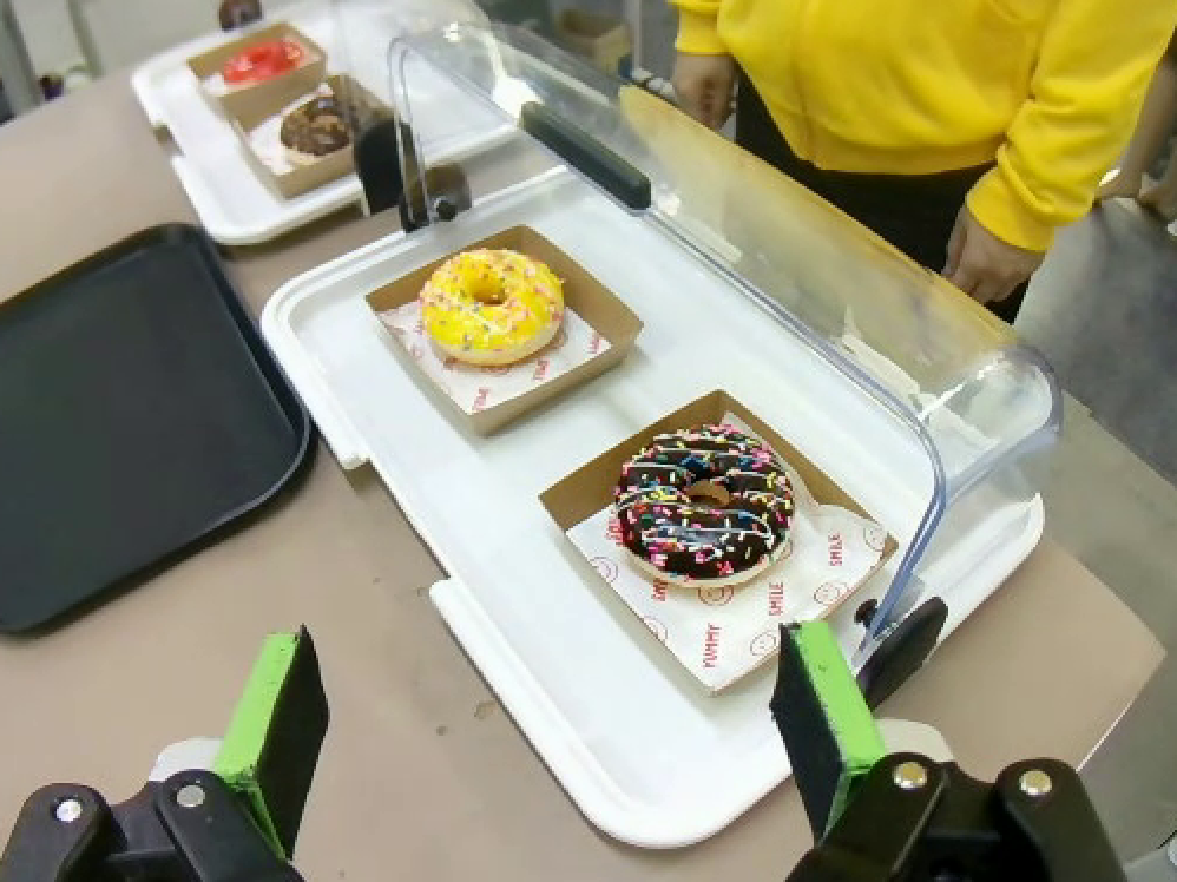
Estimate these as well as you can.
Query: Which is it for the black tray at <121, 416> to reach the white display tray at <661, 760>: farther from the camera, or closer to it?
A. closer
B. farther
Result: A
Query: Which side is the donut at <704, 501> on compared to the black tray at <121, 416> in the image, right or left?
A. right
B. left
Result: A
Query: With fingers that open to 20 cm, is the donut at <704, 501> narrow enough for the gripper to close around it?
A. No
B. Yes
Result: B
